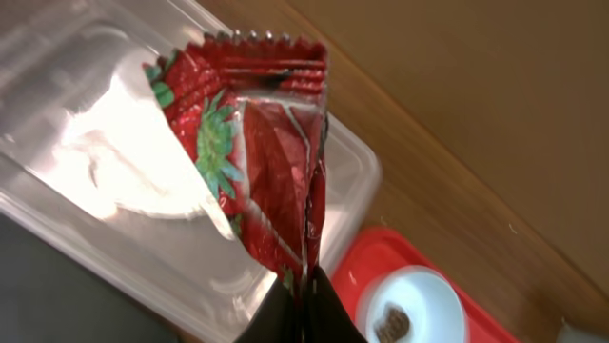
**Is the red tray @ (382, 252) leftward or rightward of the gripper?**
Right.

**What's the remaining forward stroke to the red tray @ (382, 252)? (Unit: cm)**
Around 21.4 cm.

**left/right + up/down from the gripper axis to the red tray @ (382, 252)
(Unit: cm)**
Right: 9.1 cm and down: 17.2 cm.

